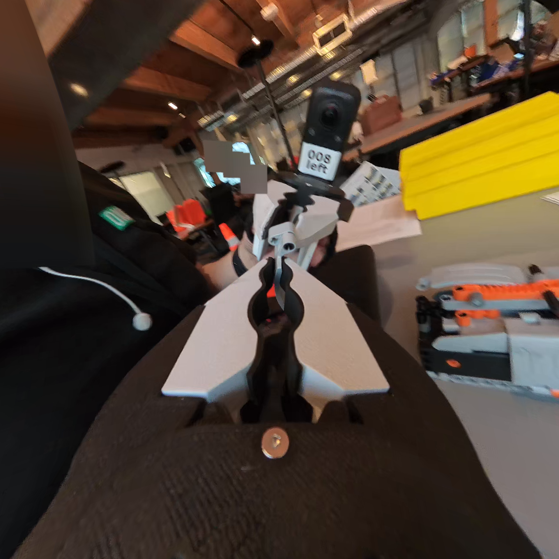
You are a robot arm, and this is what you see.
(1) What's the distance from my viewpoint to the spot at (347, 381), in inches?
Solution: 2.6 in.
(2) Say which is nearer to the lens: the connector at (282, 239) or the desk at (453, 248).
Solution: The connector.
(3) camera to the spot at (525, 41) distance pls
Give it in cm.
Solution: 202.3 cm.
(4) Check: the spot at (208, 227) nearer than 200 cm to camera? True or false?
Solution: False.
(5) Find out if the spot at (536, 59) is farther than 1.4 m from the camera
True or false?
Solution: True.
